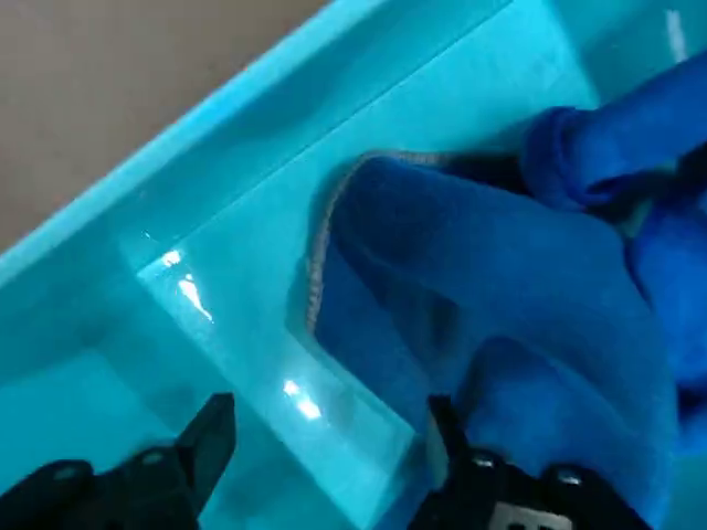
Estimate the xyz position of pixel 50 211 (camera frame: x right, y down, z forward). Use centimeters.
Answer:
(-12.1, -2.4, 16.8)

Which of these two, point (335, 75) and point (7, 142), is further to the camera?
point (7, 142)

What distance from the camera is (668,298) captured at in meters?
0.14

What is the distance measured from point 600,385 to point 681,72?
9.5 centimetres

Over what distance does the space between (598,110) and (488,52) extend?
0.157ft

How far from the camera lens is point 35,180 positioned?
165 mm

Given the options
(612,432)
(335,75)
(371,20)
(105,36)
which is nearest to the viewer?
(371,20)

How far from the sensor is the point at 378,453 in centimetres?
20.1

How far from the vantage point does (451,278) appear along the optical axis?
144mm

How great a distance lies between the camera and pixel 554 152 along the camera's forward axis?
0.448 feet

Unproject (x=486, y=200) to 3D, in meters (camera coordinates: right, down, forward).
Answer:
(0.043, -0.023, 0.140)

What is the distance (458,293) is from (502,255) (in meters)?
0.02

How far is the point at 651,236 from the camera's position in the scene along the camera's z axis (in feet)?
0.46

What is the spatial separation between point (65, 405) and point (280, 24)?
0.16 metres

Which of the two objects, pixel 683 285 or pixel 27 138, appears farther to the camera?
pixel 27 138

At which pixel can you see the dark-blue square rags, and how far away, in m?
[496,298], 0.141 m

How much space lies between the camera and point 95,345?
178 millimetres

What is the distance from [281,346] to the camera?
18.5 centimetres
